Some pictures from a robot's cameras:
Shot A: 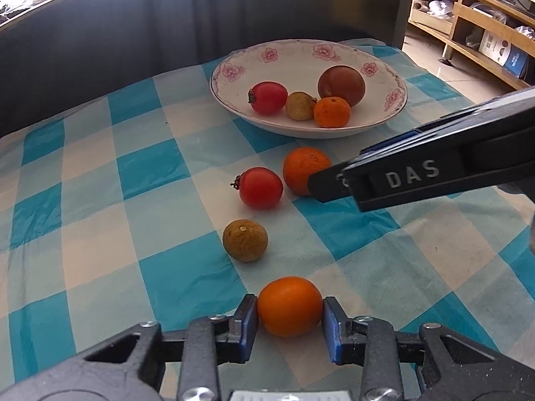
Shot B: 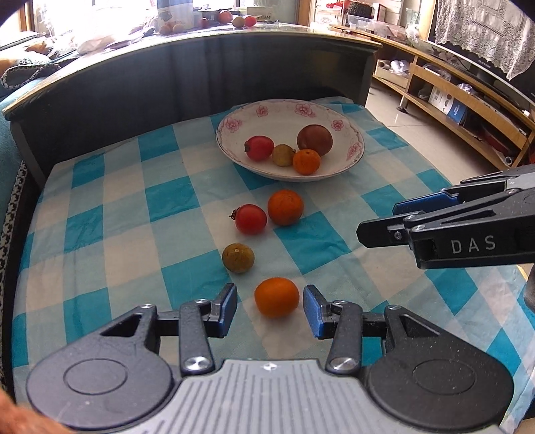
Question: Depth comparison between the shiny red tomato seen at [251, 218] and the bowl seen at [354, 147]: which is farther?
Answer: the bowl

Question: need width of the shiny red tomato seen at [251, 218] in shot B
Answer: 29 millimeters

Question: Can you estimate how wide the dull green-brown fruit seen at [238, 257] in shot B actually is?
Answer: 27 millimeters

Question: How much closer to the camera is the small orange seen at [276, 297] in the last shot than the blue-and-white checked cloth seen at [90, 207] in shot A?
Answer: 35 millimeters

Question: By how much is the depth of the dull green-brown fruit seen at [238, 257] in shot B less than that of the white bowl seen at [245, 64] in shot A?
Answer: 101 millimeters

